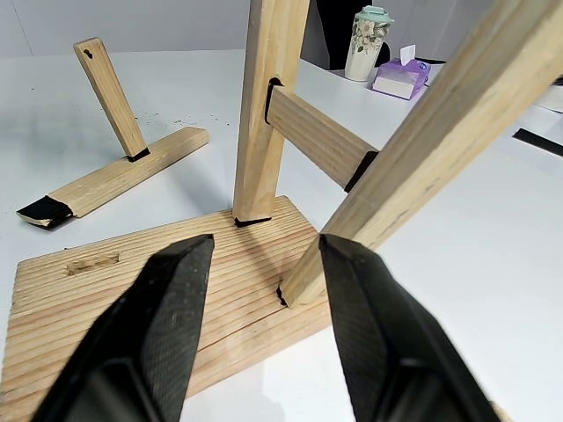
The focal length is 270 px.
Along the camera's viewing axis, the spot at <280, 301> is 183 mm out.
The camera depth at the spot at <244, 210> is 228 mm.
The spot at <315, 149> and the spot at <521, 145> sit about 523 mm from each other.
Between the spot at <28, 190> and the spot at <315, 149>, the object deeper in the scene is the spot at <28, 190>.
